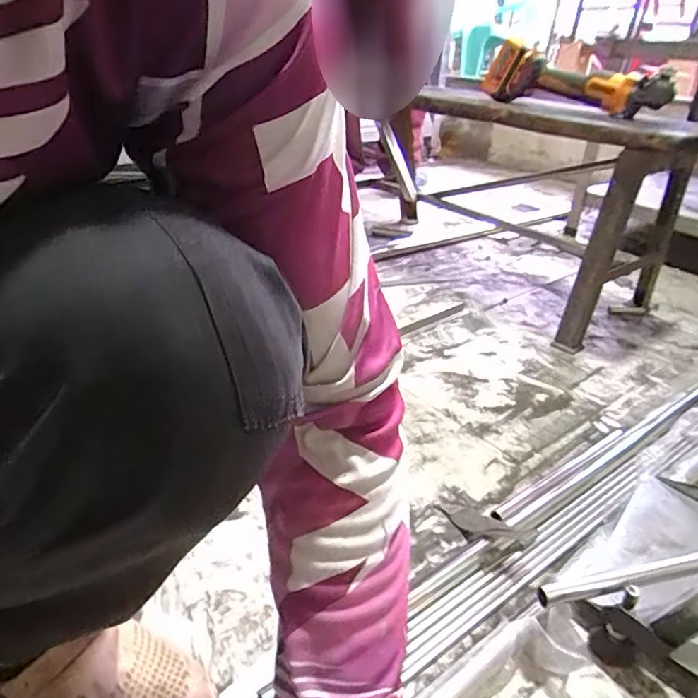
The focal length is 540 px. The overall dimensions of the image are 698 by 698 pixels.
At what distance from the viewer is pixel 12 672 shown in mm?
415

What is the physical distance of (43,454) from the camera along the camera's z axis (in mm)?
163

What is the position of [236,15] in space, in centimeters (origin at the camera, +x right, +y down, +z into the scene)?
(-4.0, -11.7, 18.9)

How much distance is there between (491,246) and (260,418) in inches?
55.83

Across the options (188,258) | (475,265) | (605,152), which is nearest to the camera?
(188,258)

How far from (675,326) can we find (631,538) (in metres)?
0.678

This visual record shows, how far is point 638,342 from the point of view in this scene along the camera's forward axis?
1060mm

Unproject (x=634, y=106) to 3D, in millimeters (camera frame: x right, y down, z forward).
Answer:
(556, -472, 1045)

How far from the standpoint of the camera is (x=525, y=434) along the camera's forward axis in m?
0.806

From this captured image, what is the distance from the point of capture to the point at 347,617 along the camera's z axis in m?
0.289

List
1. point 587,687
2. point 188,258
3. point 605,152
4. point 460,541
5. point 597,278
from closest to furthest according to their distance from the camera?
1. point 188,258
2. point 587,687
3. point 460,541
4. point 597,278
5. point 605,152

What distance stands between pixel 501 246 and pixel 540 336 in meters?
0.529

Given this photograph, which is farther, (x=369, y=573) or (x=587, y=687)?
(x=587, y=687)

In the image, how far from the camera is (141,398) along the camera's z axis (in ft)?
0.553

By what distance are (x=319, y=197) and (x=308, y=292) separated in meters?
0.043

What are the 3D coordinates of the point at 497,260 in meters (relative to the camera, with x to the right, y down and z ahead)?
(0.395, -0.237, 1.434)

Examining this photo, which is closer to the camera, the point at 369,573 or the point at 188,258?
the point at 188,258

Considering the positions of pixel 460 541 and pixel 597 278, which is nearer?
pixel 460 541

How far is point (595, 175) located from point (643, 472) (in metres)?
1.118

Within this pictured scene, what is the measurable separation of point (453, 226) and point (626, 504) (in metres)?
1.214

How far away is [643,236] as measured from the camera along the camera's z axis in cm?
129.3

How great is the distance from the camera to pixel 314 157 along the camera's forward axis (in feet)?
0.768

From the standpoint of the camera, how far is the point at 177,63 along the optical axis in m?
0.194
